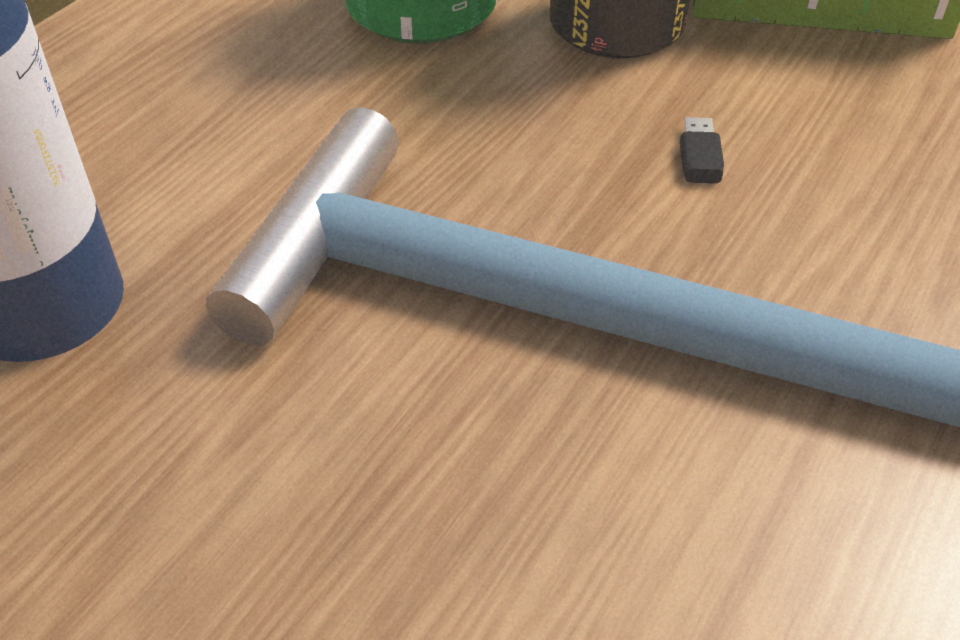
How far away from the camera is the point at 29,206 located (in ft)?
1.101

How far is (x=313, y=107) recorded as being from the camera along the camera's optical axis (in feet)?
1.566

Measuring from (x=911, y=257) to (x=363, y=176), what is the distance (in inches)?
8.46

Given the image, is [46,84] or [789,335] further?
[789,335]

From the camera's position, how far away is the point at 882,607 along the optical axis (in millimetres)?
315

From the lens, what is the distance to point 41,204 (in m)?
0.339

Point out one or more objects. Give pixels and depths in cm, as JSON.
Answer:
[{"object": "USB stick", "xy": [701, 151], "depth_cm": 44.3}]

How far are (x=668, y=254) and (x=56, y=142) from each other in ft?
0.732

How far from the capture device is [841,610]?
1.030 ft

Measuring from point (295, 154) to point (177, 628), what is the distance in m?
0.216

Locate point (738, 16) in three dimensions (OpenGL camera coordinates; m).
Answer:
(0.126, 0.148, -0.521)

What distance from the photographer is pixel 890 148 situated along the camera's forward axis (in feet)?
1.503

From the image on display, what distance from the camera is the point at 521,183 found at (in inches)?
17.42

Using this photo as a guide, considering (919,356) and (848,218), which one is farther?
(848,218)

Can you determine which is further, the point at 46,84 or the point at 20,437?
the point at 20,437

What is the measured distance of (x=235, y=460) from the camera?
0.349 m

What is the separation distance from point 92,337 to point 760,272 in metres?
0.249

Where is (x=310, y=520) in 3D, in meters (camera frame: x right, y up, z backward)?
(-0.053, -0.063, -0.334)
